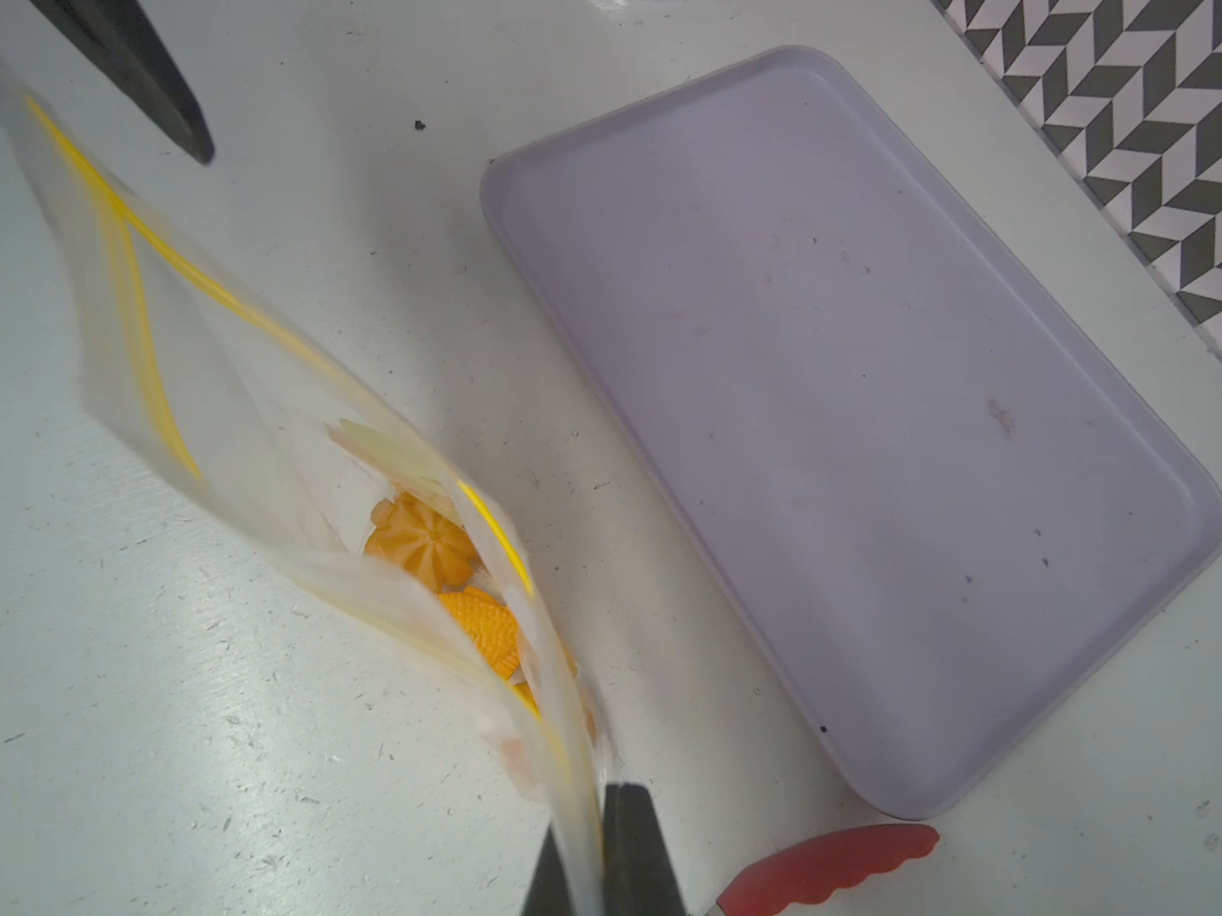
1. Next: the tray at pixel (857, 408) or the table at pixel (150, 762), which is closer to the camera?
The table.
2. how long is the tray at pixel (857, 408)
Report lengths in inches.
15.8 inches.
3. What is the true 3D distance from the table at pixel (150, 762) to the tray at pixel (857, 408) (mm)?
374 millimeters.
